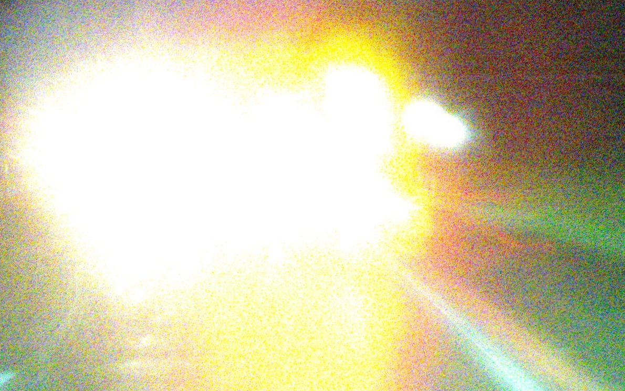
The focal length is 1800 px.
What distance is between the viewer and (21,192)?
143ft

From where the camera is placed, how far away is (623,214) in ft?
102

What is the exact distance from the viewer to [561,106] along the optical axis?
55097 millimetres

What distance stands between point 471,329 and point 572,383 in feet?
15.0

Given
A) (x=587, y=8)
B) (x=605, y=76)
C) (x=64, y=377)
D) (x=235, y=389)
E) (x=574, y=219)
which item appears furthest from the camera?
(x=587, y=8)

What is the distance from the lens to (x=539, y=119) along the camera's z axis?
54864 millimetres

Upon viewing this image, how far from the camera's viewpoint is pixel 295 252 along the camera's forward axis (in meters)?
23.8

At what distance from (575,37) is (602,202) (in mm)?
20406

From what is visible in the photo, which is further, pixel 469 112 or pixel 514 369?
pixel 469 112

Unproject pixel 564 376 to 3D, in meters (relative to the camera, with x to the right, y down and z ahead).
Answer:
(1.66, 1.19, 11.87)

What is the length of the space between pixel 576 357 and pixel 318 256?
11.4 m

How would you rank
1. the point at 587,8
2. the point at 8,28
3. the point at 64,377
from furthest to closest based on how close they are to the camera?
the point at 587,8 → the point at 8,28 → the point at 64,377

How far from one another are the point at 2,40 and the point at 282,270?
2149 cm

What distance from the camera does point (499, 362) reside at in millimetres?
13008

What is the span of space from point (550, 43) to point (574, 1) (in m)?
2.74

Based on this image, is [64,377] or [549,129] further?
[549,129]

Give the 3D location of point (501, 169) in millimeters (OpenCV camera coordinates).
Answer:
(5777, -791, 54949)

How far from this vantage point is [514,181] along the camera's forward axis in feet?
179

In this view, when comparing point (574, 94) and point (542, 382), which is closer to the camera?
point (542, 382)

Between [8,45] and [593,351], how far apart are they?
108 feet

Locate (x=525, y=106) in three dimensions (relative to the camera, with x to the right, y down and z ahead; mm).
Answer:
(6505, -2696, 54756)

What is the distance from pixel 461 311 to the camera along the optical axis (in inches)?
666

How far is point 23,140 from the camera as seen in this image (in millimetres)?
43570
